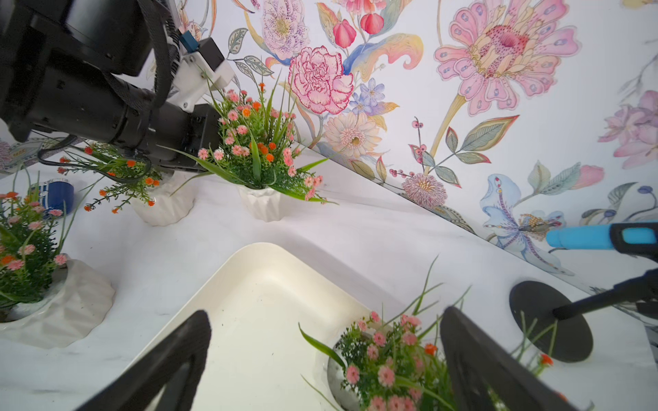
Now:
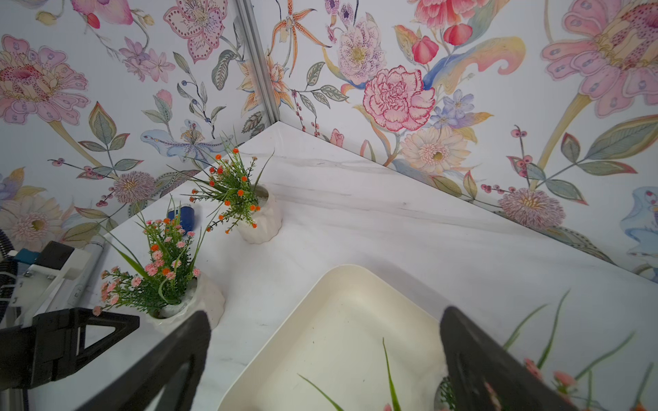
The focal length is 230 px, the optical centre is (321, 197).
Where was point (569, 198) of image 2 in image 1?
[450, 182]
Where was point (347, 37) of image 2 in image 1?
[270, 5]
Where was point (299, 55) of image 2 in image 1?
[218, 15]
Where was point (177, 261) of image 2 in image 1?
[27, 246]
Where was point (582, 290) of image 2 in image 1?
[454, 255]
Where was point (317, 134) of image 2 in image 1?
hidden
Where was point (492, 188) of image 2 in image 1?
[398, 172]
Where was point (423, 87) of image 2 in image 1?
[343, 72]
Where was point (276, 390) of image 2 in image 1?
hidden
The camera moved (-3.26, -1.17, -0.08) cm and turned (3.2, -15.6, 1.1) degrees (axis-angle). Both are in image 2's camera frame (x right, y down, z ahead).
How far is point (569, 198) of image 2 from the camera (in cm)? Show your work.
In image 1: (450, 182)
Lens distortion: small
Corrected for the turn = (450, 182) rotated by (-3.2, 15.6, -1.1) degrees = (549, 189)
Parallax in x = 549 − 569 = -20 px
Pixels from centre = 549 − 321 = 228 px
Depth = (focal length × move right − pixels from centre × move ahead) / parallax = (230 × (-3.26) − 228 × (-0.08)) / (-20) = (-749.8 − (-18.24)) / (-20) = -731.56 / (-20) = 36.6 cm
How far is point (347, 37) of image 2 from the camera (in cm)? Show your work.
In image 1: (270, 5)
Lens distortion: small, but non-square pixels can throw off triangulation
Depth by eye ≈ 47.5 cm
